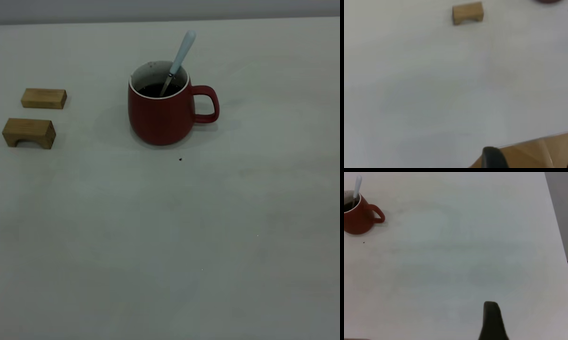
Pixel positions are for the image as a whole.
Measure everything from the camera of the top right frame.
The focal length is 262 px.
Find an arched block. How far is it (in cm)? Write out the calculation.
Position in the image: (468, 13)
Opposite edges: (452, 15), (483, 11)
Apparent size = √((483 − 452)² + (15 − 11)²) = 31 px
Physical size ≈ 6.4 cm
Distance = focal length × physical size ÷ apparent size = 262 × 6.4 ÷ 31 = 54.1 cm
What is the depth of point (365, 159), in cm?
49.6
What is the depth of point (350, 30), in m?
0.594
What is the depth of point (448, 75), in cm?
54.1
